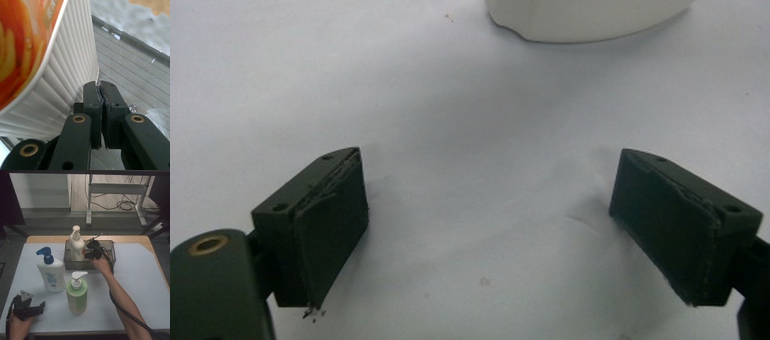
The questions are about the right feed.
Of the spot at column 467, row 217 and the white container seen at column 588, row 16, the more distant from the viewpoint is the white container seen at column 588, row 16.
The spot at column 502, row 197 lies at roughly 10.6 centimetres from the camera.
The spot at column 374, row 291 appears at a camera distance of 9.3 centimetres.
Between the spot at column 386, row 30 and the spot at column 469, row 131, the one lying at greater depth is the spot at column 386, row 30.
